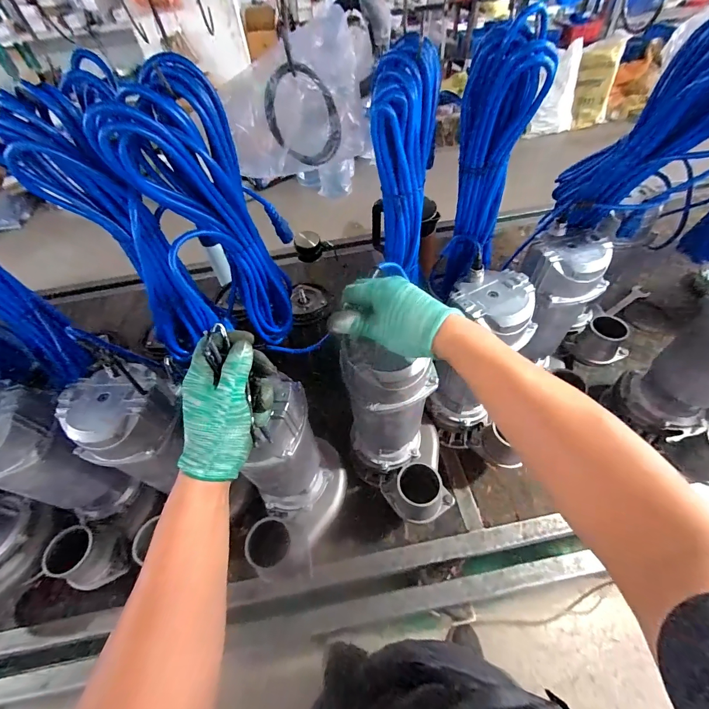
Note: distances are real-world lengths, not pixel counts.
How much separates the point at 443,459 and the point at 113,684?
2.030 ft

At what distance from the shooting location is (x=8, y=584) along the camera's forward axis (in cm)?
62.8

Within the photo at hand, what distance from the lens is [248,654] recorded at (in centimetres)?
59.6

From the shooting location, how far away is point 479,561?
734 mm

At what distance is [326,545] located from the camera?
2.252 feet

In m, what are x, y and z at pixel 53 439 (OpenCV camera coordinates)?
(-0.424, 0.120, 0.481)

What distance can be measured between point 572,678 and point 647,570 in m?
1.341

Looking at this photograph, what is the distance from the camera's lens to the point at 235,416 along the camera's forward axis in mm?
332

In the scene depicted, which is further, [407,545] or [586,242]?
[407,545]

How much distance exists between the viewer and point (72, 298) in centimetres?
117.3

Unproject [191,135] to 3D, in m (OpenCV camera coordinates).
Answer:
(-0.157, -0.210, 0.327)

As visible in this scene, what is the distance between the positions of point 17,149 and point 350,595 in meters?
0.791

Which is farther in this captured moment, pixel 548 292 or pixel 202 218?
pixel 548 292

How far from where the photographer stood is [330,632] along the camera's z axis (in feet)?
2.071

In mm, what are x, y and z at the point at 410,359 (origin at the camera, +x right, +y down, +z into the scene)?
(73, 6, 442)

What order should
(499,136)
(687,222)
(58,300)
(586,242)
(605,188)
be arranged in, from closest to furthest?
(499,136) < (605,188) < (586,242) < (687,222) < (58,300)

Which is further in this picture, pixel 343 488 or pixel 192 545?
pixel 343 488

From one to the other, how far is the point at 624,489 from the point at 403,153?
363mm

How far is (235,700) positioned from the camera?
568 millimetres

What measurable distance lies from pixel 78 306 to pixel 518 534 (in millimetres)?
1470

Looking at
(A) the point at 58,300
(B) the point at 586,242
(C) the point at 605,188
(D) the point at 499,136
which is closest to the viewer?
(D) the point at 499,136

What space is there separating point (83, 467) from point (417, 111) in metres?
0.667

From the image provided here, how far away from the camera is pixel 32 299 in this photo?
0.488 meters
